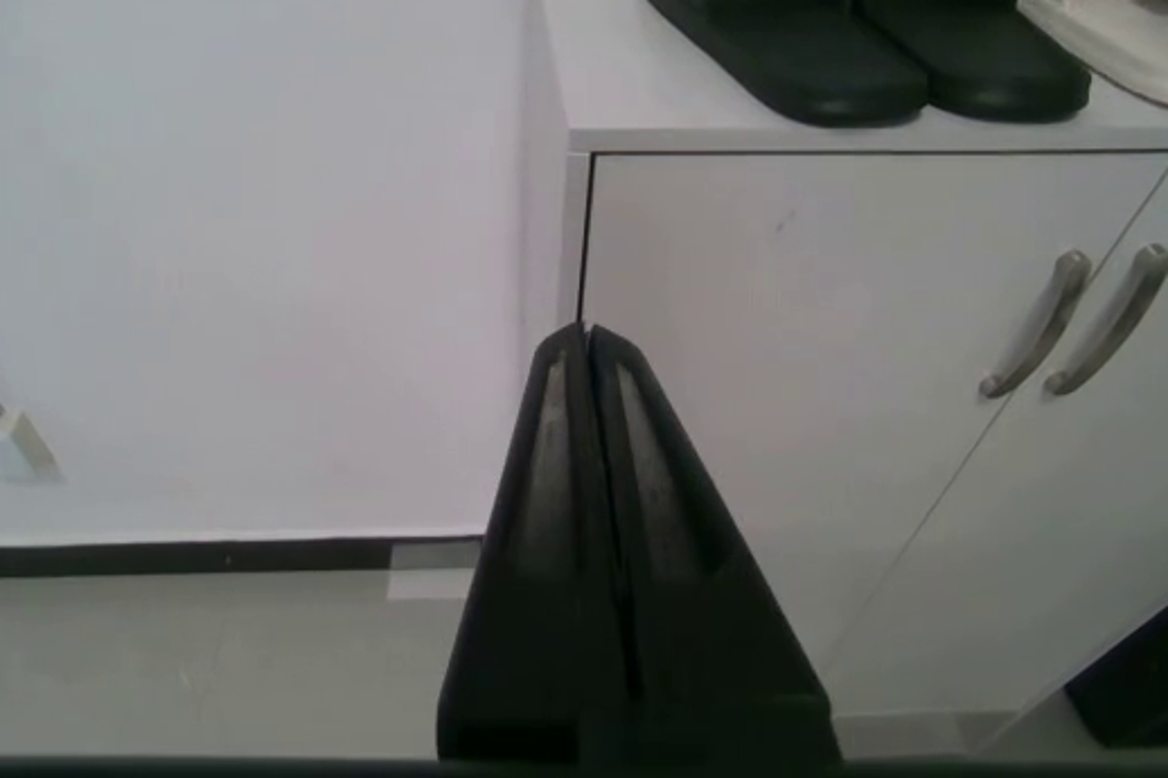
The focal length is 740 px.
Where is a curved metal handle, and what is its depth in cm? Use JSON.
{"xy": [1074, 267], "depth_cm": 30.7}
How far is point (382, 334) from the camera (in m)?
0.65
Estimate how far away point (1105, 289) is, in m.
0.32
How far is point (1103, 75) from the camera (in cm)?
29.3
